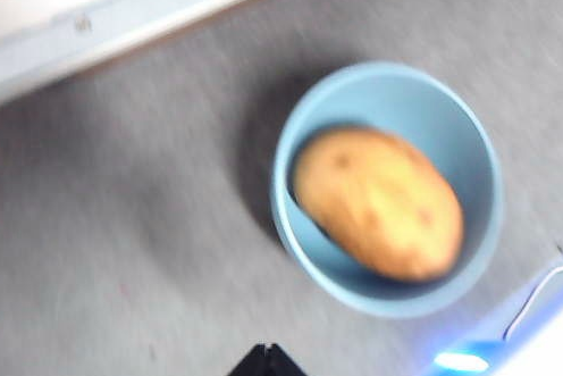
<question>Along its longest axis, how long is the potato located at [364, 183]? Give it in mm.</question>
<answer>96 mm</answer>
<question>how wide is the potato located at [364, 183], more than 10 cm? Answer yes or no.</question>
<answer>no</answer>
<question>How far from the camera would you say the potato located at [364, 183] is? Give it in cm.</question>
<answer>25.1 cm</answer>
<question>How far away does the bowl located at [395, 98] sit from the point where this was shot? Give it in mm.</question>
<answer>268 mm</answer>
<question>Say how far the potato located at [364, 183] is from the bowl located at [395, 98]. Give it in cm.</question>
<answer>5.3 cm</answer>
